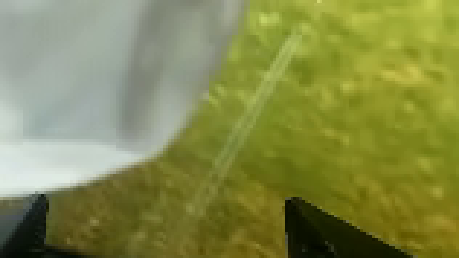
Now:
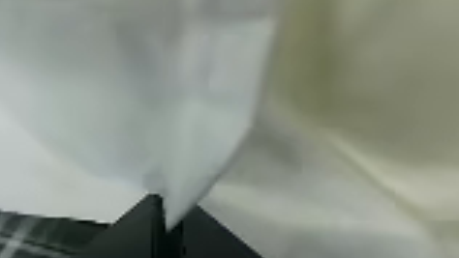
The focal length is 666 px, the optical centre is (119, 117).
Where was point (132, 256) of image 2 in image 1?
on the gripper
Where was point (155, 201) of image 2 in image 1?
on the gripper
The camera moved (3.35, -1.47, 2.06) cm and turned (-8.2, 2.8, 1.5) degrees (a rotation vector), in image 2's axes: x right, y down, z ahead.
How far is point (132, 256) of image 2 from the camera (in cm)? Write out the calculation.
Same point in image 1: it moves with the camera, so can't triangulate
Depth by eye ~ 12.5 cm
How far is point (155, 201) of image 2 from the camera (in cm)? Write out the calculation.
Same point in image 1: it moves with the camera, so can't triangulate
Depth by eye ~ 16.0 cm
